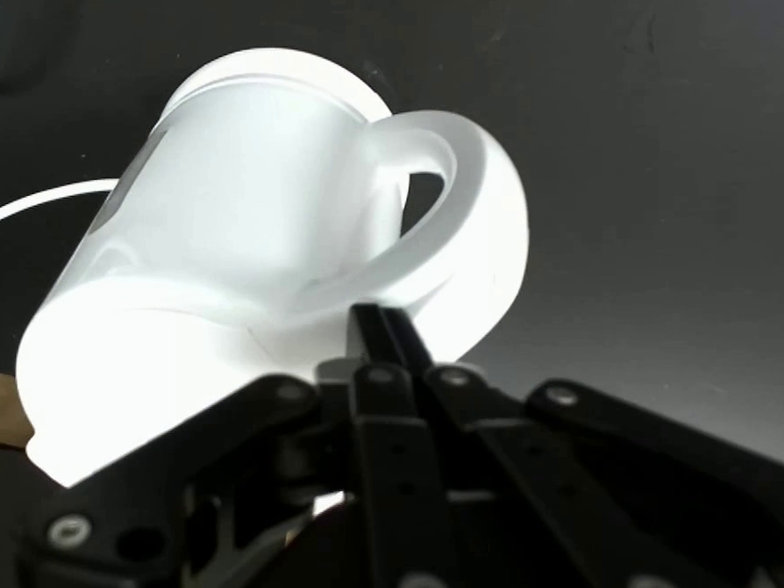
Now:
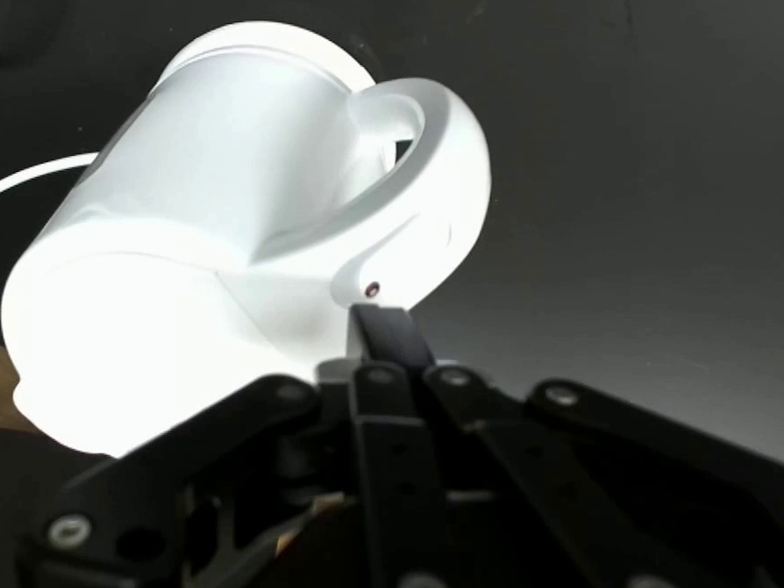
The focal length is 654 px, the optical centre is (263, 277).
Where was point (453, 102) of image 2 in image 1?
[486, 142]
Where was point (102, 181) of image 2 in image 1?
[120, 227]
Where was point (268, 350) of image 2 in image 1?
hidden
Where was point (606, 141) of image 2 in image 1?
[627, 167]
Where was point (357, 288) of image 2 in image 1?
hidden
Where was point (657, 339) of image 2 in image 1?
[675, 363]
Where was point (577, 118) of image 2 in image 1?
[598, 145]
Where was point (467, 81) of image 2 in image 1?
[484, 109]
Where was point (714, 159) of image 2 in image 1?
[736, 184]
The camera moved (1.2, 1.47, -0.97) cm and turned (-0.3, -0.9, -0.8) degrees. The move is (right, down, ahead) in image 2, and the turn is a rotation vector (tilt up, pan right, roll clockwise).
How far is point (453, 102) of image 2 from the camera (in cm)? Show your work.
Same point in image 1: (486, 142)
Lens distortion: small
Without the rotation = (486, 142) rotated by (0.3, 0.9, 0.8) degrees = (500, 141)
Parallax in x = 500 - 453 = 47 px
Pixels from centre = 500 - 263 = 237 px
Depth = (focal length * move right - pixels from centre * move ahead) / parallax = (654 * 1.2 - 237 * (-0.97)) / 47 = (784.8 - (-229.89)) / 47 = 1014.69 / 47 = 21.6 cm
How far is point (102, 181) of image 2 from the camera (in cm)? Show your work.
Same point in image 1: (120, 227)
Lens distortion: small
Without the rotation = (120, 227) rotated by (0.3, 0.9, 0.8) degrees = (131, 222)
Parallax in y = 222 - 181 = 41 px
Pixels from centre = 222 - 277 = -55 px
Depth = (focal length * move down - pixels from centre * move ahead) / parallax = (654 * 1.47 - (-55) * (-0.97)) / 41 = (961.38 - 53.35) / 41 = 908.03 / 41 = 22.1 cm
